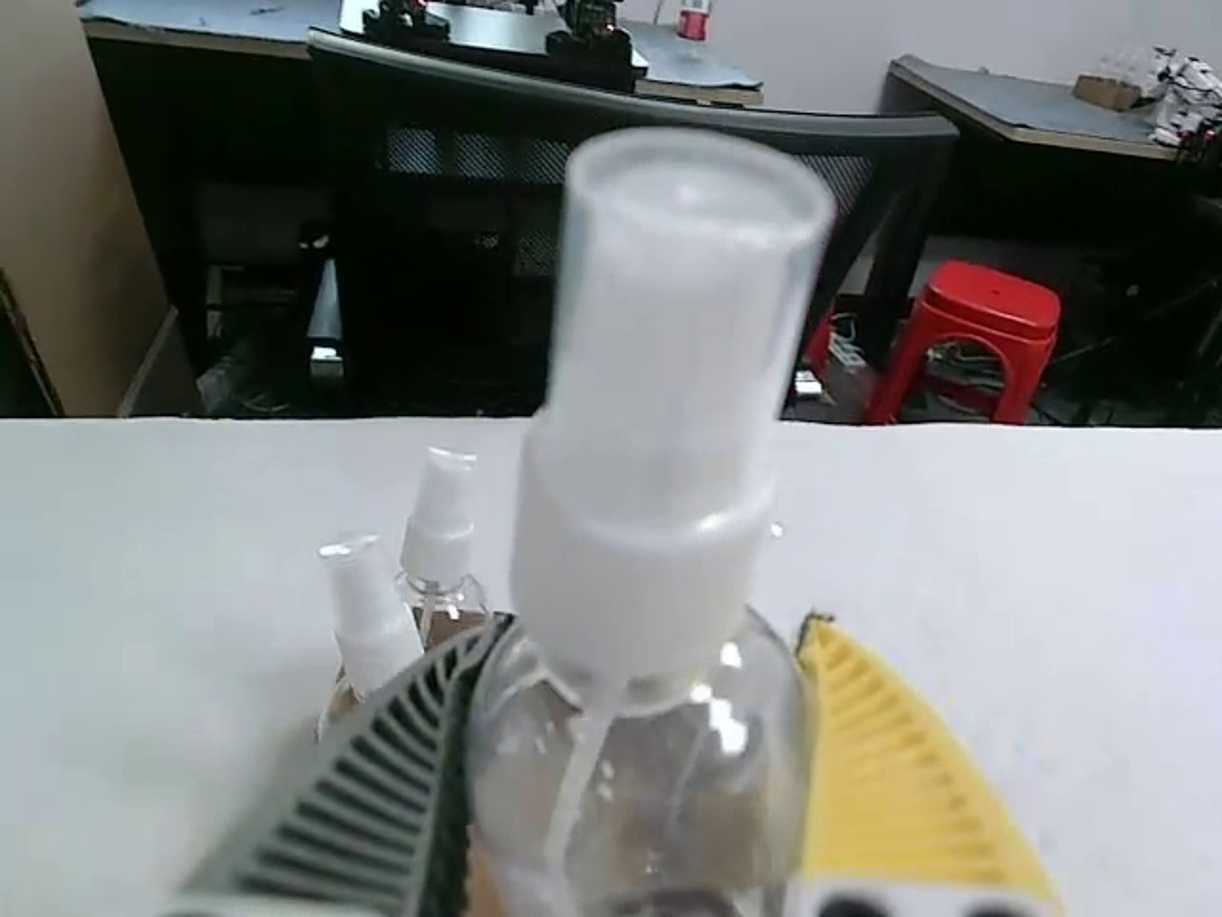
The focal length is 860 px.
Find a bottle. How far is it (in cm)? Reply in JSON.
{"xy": [440, 587], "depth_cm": 25.5}
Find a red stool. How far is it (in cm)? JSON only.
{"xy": [1016, 333], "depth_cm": 144.3}
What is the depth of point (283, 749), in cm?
31.7
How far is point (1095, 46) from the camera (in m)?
2.058
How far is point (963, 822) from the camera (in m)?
0.081
